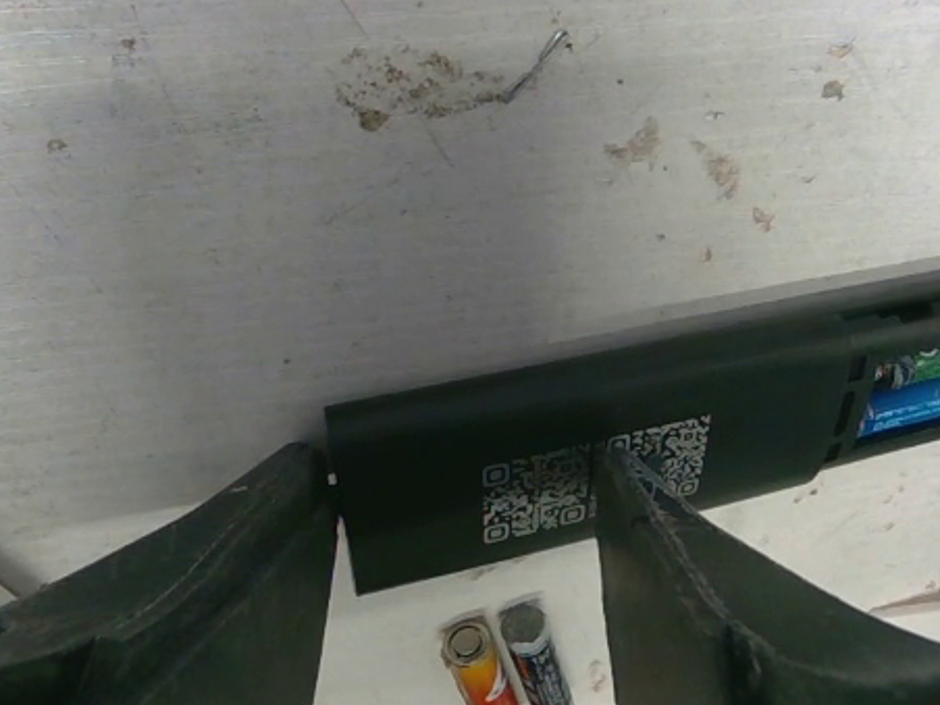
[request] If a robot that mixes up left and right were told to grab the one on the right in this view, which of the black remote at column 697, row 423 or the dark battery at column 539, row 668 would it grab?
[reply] the dark battery
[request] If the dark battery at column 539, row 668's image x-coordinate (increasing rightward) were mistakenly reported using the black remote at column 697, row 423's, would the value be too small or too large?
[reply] too large
